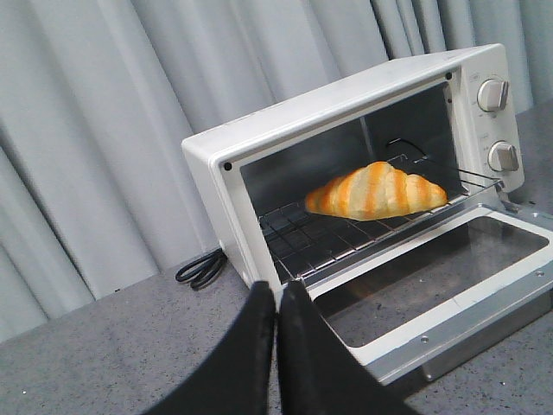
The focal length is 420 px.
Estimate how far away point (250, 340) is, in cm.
8.1
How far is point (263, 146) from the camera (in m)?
0.404
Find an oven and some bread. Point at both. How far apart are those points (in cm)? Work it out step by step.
Oven: at (419, 290), depth ≈ 44.4 cm
Bread: at (377, 190), depth ≈ 45.4 cm
Difference across the image ≈ 11.1 cm
Depth difference = 45.4 - 44.4 = 1.0 cm
Straight-line distance = √(difference across the image² + depth difference²) = √(11.1² + 1.0²) = 11.1 cm
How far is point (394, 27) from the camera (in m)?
0.739
